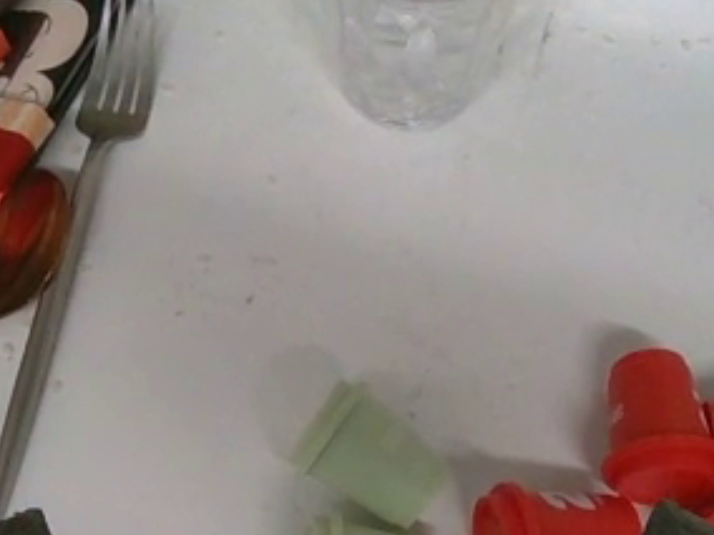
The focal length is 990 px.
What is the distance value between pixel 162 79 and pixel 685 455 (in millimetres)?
235

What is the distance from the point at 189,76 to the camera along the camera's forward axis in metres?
0.39

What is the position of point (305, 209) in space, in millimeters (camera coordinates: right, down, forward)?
(-19, -20, 362)

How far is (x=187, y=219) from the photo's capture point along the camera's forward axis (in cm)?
35.8

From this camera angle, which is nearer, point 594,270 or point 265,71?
point 594,270

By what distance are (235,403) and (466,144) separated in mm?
131

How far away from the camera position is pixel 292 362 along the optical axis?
333 millimetres

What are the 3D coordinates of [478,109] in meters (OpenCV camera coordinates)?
(0.045, -0.058, 0.384)

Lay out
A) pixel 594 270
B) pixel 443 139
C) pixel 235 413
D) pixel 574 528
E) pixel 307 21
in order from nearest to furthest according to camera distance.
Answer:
pixel 574 528
pixel 235 413
pixel 594 270
pixel 443 139
pixel 307 21

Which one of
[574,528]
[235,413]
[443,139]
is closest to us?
[574,528]

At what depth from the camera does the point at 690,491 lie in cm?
29.3

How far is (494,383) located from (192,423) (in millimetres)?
102

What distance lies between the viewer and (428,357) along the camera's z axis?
335 millimetres

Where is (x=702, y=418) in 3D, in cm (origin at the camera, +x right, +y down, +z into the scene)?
(10.4, 4.6, 30.2)

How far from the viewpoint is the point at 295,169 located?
1.212 feet

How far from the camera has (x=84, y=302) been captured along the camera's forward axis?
1.121ft

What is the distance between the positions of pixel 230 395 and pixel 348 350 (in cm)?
4.3

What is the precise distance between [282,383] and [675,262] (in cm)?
14.3

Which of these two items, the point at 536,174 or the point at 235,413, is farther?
the point at 536,174

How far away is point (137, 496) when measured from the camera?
0.31m

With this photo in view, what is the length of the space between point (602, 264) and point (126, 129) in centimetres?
18.0

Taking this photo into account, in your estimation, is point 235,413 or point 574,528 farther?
point 235,413

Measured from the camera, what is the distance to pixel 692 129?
1.248 feet
